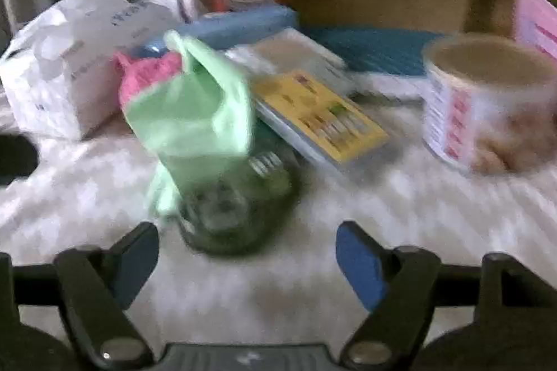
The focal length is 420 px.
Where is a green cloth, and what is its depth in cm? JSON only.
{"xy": [195, 120], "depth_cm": 24.5}
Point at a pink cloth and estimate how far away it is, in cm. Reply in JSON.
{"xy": [139, 72], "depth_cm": 28.3}
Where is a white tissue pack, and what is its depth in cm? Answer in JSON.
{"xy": [59, 72], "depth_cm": 29.8}
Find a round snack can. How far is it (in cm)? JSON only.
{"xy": [494, 92], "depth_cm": 18.5}
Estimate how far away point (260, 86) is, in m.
0.255
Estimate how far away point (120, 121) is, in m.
0.314
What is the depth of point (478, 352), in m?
0.050
